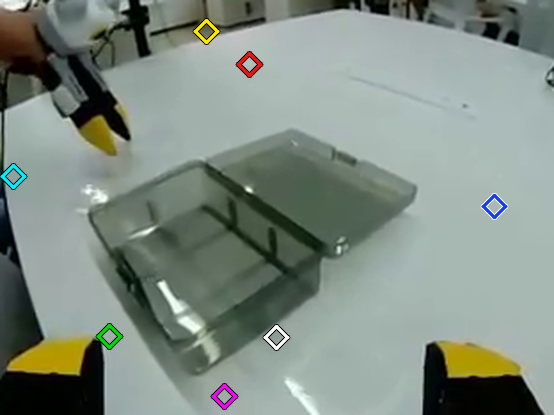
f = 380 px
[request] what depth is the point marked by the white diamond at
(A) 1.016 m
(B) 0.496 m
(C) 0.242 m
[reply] (C)
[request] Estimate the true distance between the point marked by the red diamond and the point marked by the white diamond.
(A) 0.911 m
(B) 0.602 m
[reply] (B)
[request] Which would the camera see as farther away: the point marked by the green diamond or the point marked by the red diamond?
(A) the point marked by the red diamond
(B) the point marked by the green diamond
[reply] (A)
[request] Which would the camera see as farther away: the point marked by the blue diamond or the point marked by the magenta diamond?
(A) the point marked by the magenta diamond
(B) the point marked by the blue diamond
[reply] (B)
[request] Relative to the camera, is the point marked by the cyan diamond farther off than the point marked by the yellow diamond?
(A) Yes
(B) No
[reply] (B)
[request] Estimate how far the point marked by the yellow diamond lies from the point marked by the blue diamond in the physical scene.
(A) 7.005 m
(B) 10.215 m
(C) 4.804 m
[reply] (C)
